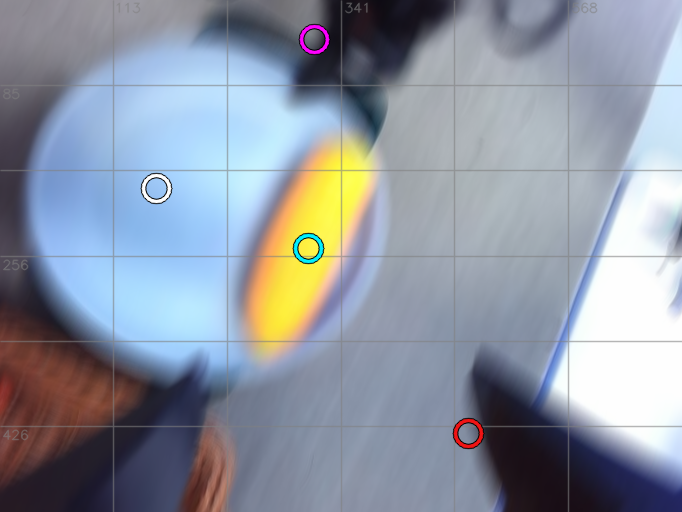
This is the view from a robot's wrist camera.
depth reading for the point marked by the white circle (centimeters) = 36.5
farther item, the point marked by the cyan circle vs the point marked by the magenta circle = point marked by the magenta circle
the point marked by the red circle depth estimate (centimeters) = 41.1
